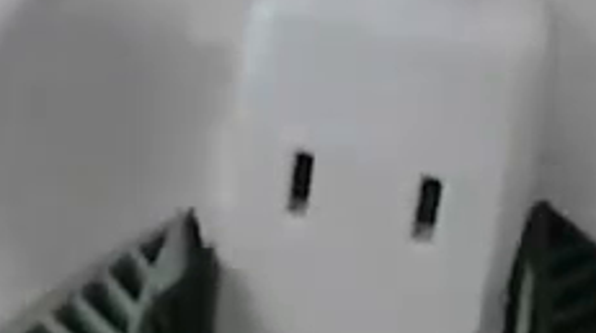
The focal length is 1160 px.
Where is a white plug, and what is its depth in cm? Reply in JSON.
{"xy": [372, 194], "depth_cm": 11.8}
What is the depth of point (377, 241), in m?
0.119
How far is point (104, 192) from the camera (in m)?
0.144
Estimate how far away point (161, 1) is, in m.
0.135
